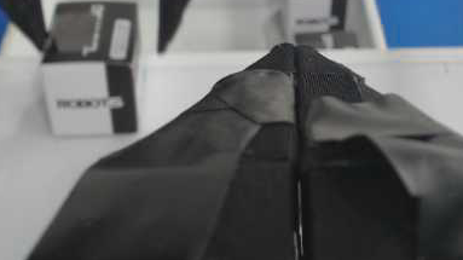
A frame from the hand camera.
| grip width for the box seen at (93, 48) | 0.050 meters |
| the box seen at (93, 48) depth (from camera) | 0.419 meters |
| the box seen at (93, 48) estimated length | 0.077 meters |
